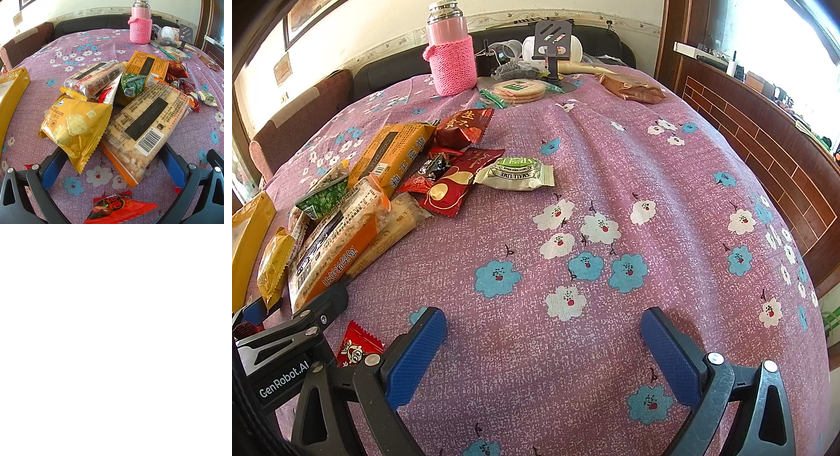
Give me the direct distance from pixel [202, 137] to pixel [111, 90].
1) 14.4 cm
2) 24.3 cm
Answer:
1
Range to the yellow cheese cracker bag at [74, 127]?
1) 5.7 cm
2) 8.3 cm
3) 17.9 cm
4) 12.2 cm
Answer:
2
Say the depth of pixel [88, 46].
1) 12.4 cm
2) 25.5 cm
3) 2.9 cm
4) 6.0 cm
Answer:
2
Depth to pixel [111, 90], please.
1) 5.8 cm
2) 22.3 cm
3) 11.4 cm
Answer:
3
Find which of pixel [202, 137] and pixel [99, 36] lies farther from the camera.
1) pixel [99, 36]
2) pixel [202, 137]
Answer:
1
Estimate, in the real 3D scene, the distance from the yellow cheese cracker bag at [74, 127] to pixel [89, 145]. (in centimetres)
Answer:
1.9 cm
I need to know which is nearer the camera, pixel [150, 160] or pixel [59, 41].
1) pixel [150, 160]
2) pixel [59, 41]
Answer:
1
